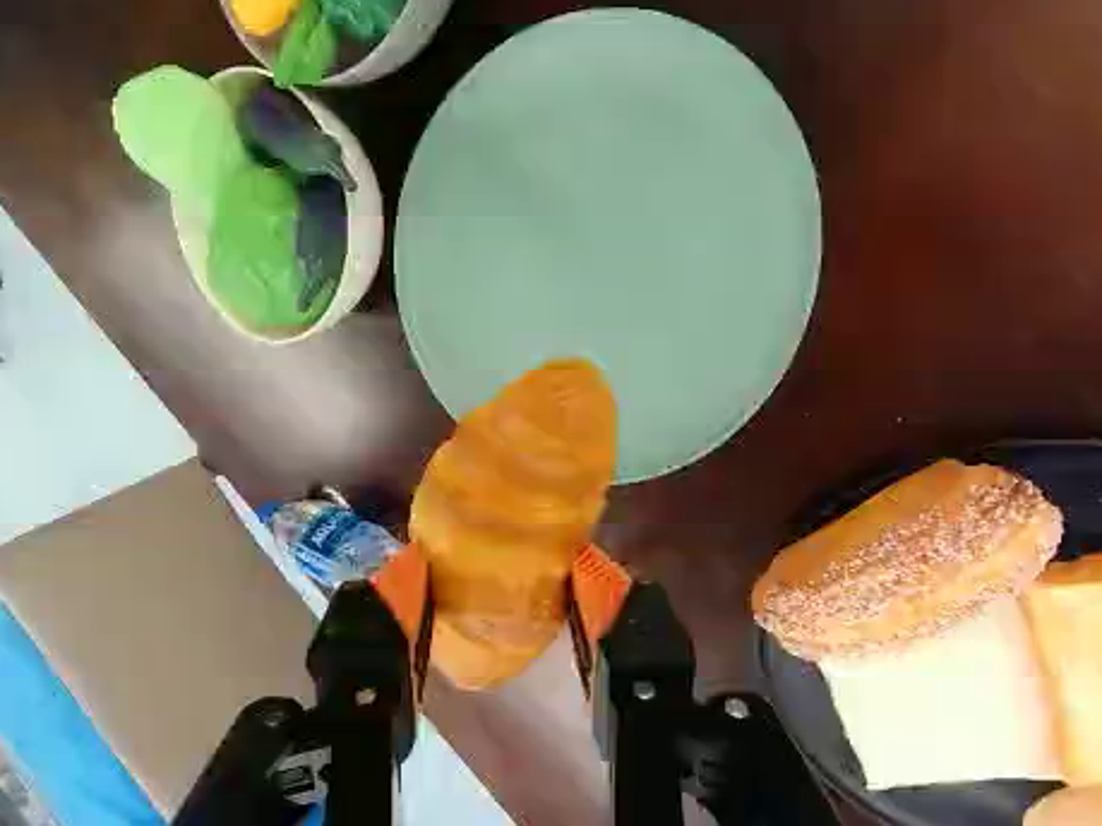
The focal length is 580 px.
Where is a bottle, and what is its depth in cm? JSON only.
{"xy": [339, 548], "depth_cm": 45.8}
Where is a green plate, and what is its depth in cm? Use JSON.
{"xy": [611, 205], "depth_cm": 32.7}
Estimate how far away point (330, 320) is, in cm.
38.7
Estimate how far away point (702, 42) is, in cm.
27.8
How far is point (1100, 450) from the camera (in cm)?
25.4
